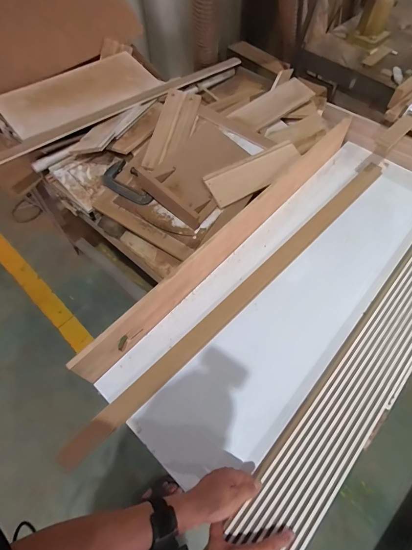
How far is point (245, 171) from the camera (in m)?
0.947
